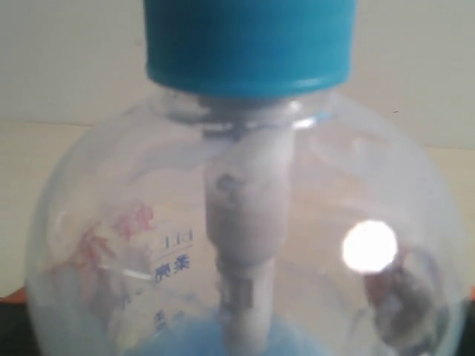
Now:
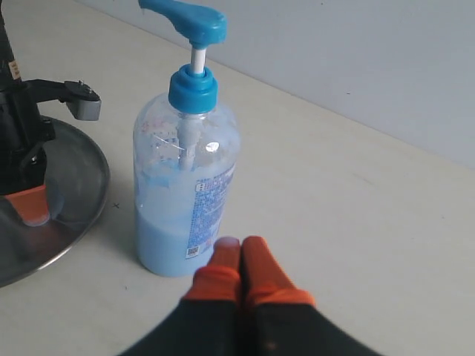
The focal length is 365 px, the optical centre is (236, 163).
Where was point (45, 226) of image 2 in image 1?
out of view
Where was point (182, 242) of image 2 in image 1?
out of view
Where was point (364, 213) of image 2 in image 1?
out of view
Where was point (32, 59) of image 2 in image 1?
out of view
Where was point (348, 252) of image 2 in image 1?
out of view
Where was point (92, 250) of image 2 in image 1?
out of view
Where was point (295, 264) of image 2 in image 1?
out of view
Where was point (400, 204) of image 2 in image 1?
out of view
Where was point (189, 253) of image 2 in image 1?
out of view
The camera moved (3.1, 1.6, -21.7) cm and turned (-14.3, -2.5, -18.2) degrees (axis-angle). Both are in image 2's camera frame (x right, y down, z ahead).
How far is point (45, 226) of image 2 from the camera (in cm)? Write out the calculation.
Same point in image 1: out of view, so can't triangulate
Estimated depth: about 39.0 cm
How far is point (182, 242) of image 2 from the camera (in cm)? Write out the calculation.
Same point in image 1: out of view, so can't triangulate
Estimated depth: about 32.7 cm
